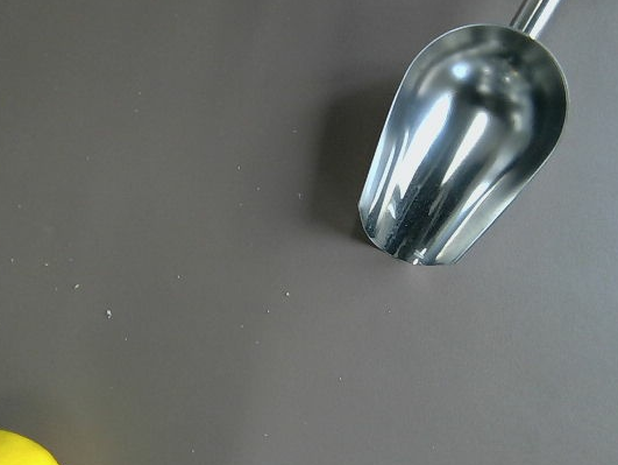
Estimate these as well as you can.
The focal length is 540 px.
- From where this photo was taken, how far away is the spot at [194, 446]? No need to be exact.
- 0.34 metres.
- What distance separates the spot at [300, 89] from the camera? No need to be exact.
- 0.36 metres.
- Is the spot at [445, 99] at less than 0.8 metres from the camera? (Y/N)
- Y.
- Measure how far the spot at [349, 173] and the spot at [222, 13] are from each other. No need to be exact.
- 0.14 metres.
